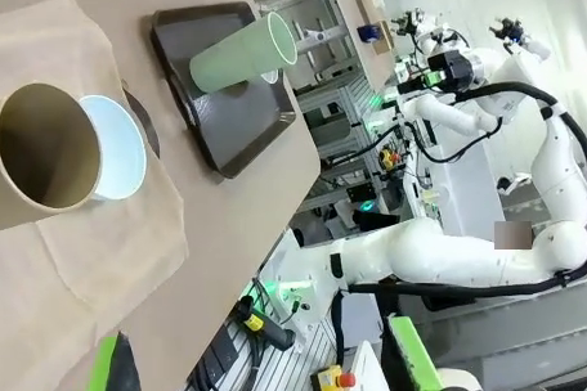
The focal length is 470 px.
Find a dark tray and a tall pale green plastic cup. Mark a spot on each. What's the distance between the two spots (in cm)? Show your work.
Dark tray: pixel (236, 121), depth ≈ 83.1 cm
Tall pale green plastic cup: pixel (259, 49), depth ≈ 67.0 cm
Offset in the image plane ≈ 10.2 cm
Depth offset = 83.1 − 67.0 = 16.1 cm
Distance = √(offset in the image plane² + depth offset²) = √(10.2² + 16.1²) = 19.1 cm
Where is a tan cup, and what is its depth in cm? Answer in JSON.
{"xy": [27, 166], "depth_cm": 33.0}
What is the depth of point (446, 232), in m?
2.553
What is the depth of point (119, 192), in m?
0.455
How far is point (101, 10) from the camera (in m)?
0.575
